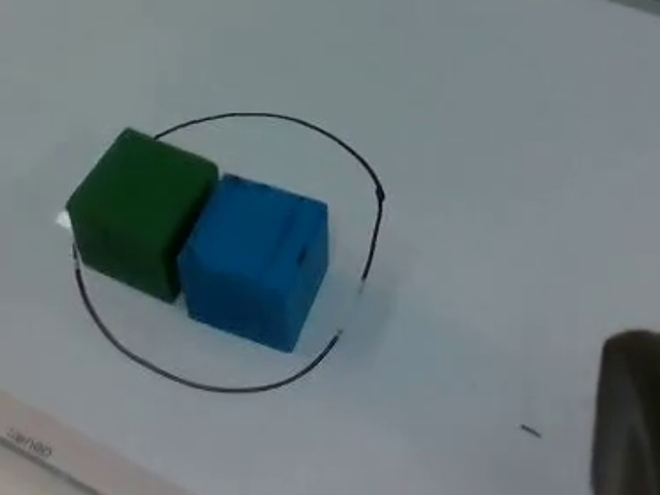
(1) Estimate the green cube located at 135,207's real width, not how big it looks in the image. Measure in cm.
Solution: 5.4 cm
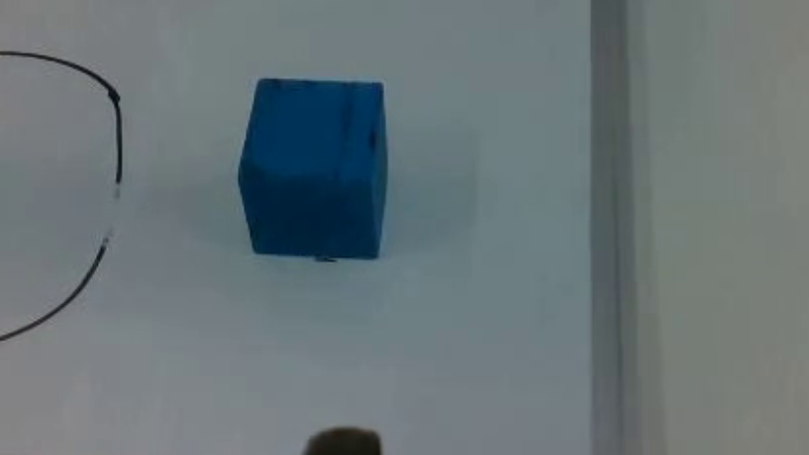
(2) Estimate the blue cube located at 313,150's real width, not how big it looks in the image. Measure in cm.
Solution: 5.5 cm
